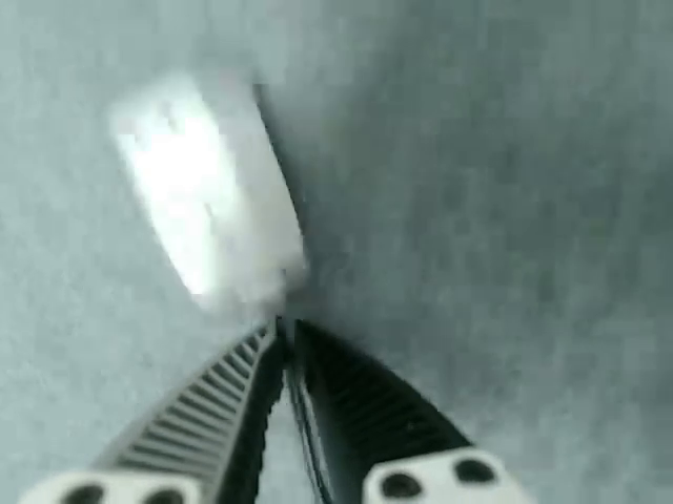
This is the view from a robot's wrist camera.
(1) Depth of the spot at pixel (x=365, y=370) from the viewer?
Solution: approx. 10.1cm
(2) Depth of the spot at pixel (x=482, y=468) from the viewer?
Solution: approx. 7.3cm
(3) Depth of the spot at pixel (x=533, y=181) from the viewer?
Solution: approx. 10.9cm
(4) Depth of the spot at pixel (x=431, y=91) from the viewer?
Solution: approx. 10.8cm
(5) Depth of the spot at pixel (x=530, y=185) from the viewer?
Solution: approx. 11.0cm
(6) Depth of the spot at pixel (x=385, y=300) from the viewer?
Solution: approx. 12.7cm
